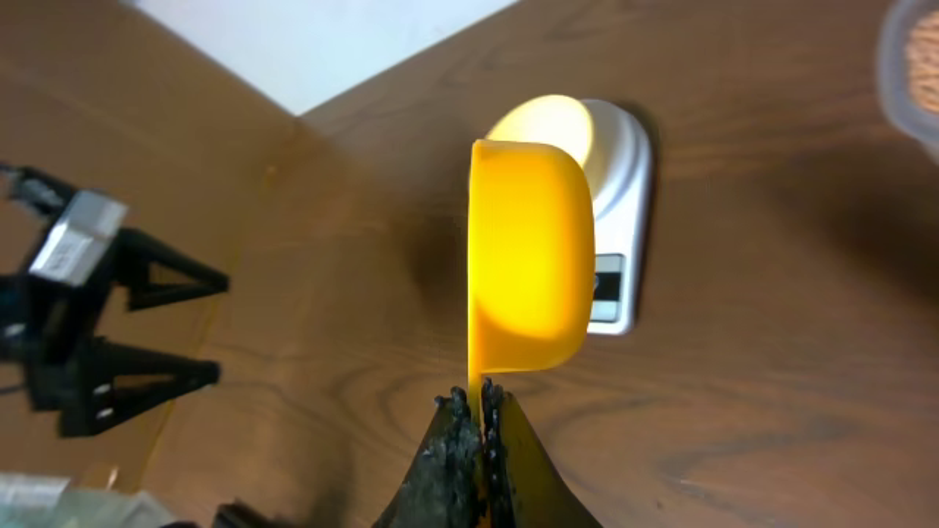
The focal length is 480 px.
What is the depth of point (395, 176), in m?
0.689
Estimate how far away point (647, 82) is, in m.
0.454
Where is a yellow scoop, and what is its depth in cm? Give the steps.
Pixel: (530, 192)
Edge pixels: (531, 144), (531, 370)
Size in the image = 370 - 144 = 226 px
Real size ≈ 5.1 cm
Distance from the camera = focal length · real size / size in the image = 480 · 5.1 / 226 = 10.8 cm
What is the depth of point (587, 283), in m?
0.101
